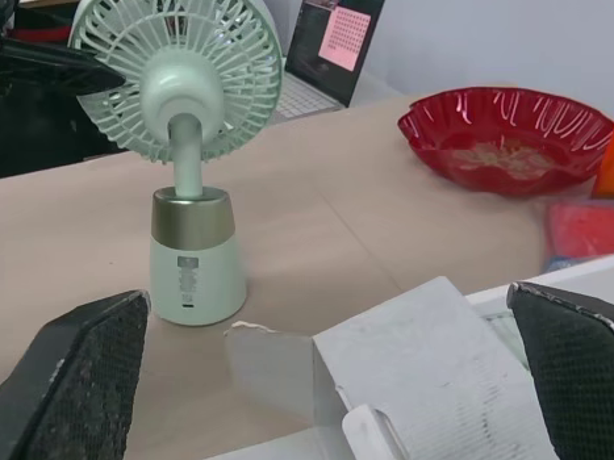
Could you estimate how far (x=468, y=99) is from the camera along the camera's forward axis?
66.1 centimetres

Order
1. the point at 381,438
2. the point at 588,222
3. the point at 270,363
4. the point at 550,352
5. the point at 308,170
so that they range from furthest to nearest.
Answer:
the point at 308,170
the point at 588,222
the point at 270,363
the point at 381,438
the point at 550,352

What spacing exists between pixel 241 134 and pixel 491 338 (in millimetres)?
233

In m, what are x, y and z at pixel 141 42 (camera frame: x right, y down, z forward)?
(-0.104, -0.118, 0.324)

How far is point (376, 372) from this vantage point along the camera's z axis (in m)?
0.247

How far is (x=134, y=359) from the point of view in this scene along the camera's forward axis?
0.089 metres

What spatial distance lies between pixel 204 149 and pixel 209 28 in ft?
0.291

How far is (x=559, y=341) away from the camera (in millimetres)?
84

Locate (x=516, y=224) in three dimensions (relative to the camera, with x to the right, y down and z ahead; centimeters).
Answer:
(20.2, -0.5, 50.4)

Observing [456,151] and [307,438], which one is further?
[456,151]

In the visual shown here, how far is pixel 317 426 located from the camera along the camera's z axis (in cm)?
32.1

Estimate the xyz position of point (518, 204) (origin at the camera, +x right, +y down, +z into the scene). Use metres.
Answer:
(0.216, -0.026, 0.533)

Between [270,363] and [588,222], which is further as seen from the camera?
[588,222]

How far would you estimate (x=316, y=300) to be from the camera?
0.417 metres

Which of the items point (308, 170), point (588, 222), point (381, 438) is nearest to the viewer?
point (381, 438)

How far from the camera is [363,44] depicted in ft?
3.547

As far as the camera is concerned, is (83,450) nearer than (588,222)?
Yes

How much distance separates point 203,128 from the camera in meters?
0.357

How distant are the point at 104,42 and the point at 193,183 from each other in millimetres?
107

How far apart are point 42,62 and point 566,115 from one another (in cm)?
56.3

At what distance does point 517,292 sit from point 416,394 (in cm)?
14.9

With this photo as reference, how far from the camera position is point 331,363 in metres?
0.259
